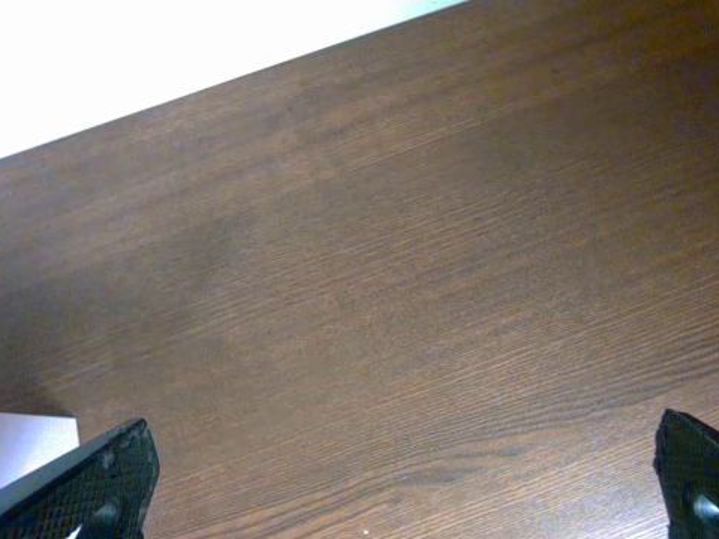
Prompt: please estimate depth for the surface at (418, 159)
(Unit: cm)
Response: 44.5 cm

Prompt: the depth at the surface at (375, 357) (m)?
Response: 0.388 m

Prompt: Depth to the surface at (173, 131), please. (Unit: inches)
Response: 19.1 in

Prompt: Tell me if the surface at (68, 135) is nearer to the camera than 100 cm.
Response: Yes

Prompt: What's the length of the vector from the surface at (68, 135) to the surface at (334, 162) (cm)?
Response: 27.2 cm

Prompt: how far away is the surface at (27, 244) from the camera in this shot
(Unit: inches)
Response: 18.1 in

